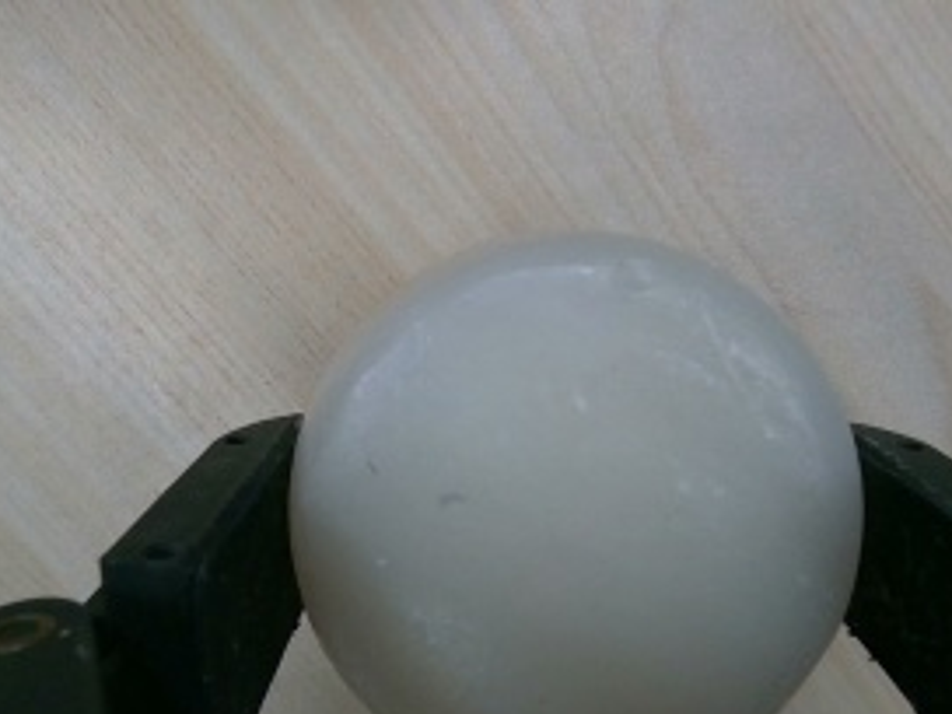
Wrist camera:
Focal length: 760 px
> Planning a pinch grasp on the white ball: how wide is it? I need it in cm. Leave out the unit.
6
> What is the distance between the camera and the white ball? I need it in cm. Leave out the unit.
8
